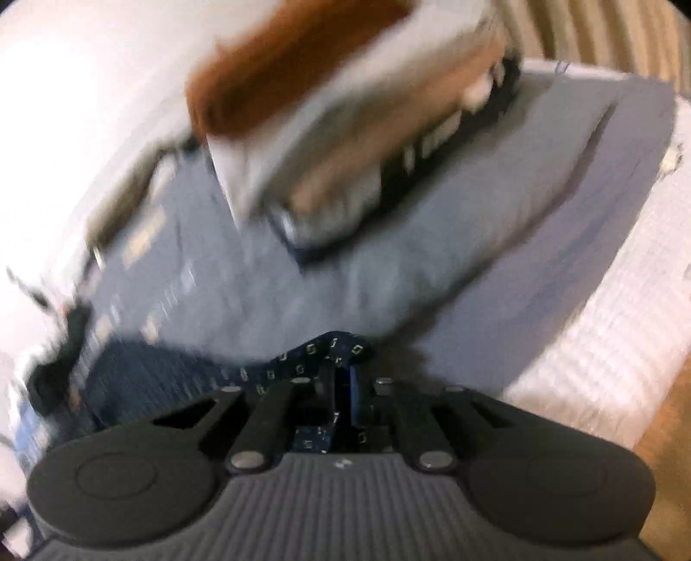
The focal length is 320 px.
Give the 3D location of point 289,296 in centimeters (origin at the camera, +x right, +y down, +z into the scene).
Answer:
(-3.8, 0.5, 23.1)

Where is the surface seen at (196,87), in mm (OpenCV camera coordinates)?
(-97, -136, 168)

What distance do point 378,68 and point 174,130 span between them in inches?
68.91

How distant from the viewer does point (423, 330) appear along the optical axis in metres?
0.173

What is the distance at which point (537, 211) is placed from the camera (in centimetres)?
16.2

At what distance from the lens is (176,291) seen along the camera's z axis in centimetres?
37.0

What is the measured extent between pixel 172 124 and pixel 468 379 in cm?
186.9

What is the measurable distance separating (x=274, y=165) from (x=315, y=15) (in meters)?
0.113

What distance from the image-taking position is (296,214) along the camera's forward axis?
19.2 cm

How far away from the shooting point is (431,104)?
17.9cm

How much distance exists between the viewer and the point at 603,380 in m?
0.108

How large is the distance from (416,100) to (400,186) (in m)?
0.063

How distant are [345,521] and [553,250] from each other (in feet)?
0.564

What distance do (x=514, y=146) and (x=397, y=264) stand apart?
0.395ft

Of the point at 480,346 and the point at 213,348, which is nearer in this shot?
the point at 480,346

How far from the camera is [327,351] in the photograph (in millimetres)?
136

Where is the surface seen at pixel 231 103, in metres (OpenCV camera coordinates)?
(-0.071, -0.120, 0.173)

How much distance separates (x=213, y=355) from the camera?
24.5 centimetres

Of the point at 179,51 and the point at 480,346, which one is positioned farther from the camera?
the point at 179,51

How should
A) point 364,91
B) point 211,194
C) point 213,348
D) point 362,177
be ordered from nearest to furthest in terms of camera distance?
point 364,91 < point 362,177 < point 213,348 < point 211,194

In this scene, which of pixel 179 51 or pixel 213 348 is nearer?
pixel 213 348

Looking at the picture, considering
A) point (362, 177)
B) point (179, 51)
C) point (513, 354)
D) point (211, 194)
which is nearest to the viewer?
point (513, 354)

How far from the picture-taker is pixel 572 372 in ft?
0.396
